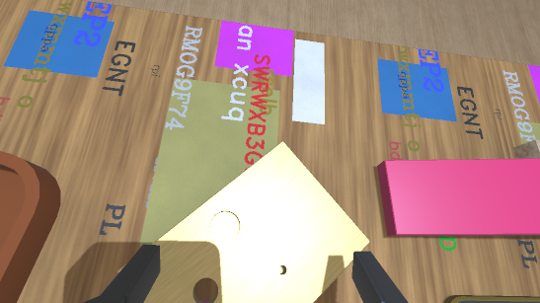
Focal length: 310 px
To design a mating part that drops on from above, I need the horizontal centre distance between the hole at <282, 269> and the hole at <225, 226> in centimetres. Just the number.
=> 4
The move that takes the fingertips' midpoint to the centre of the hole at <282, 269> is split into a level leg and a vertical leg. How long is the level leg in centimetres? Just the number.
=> 2
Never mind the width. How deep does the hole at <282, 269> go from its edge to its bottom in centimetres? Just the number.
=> 1
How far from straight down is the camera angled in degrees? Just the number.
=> 19
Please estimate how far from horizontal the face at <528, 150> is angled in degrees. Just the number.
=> 90
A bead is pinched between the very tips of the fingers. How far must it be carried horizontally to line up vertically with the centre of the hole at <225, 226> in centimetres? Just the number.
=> 2
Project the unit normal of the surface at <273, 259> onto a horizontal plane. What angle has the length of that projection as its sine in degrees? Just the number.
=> 0
